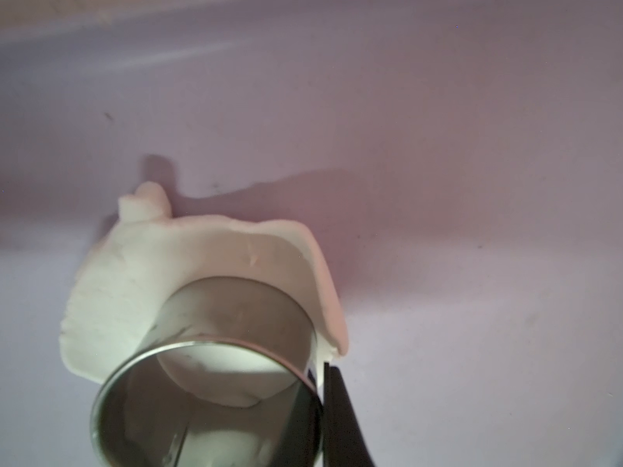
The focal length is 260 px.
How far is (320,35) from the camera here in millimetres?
75

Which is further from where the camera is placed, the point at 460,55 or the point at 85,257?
the point at 85,257

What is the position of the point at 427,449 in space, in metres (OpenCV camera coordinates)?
(0.066, 0.115, 0.145)

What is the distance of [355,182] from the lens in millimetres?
91

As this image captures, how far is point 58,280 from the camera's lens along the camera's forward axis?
4.19 inches

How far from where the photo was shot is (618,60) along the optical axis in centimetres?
7.6

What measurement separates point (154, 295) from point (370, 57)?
10.2cm

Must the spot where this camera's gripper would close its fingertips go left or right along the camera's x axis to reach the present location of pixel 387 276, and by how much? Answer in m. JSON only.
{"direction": "right", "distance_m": 0.025}

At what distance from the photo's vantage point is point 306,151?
0.087 meters

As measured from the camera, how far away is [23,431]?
0.139 metres

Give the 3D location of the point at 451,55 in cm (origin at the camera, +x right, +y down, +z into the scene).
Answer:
(4.2, -5.0, 7.6)

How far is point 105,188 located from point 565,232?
0.169m

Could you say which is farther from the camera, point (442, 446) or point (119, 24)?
point (442, 446)

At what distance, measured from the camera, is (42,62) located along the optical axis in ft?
0.260

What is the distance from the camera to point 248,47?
7.7 cm

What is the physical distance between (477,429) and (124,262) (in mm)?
185

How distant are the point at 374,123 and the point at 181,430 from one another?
13.0 centimetres

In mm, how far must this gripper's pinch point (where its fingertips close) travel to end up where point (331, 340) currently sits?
14

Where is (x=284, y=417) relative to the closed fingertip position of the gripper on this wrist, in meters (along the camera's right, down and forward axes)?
(-0.017, 0.021, 0.015)

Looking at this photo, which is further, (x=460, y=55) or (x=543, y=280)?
(x=543, y=280)

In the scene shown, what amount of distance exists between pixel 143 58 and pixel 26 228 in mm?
72

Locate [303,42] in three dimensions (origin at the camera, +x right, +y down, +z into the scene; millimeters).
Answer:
(-2, -52, 76)

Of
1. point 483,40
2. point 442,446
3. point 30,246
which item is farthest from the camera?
point 442,446

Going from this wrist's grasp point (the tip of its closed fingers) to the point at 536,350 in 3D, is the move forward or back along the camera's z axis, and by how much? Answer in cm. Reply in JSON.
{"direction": "forward", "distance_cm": 2.3}

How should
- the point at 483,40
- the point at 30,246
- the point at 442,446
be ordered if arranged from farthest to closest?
the point at 442,446 → the point at 30,246 → the point at 483,40

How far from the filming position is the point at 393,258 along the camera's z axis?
0.333 ft

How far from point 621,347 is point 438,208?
0.120 metres
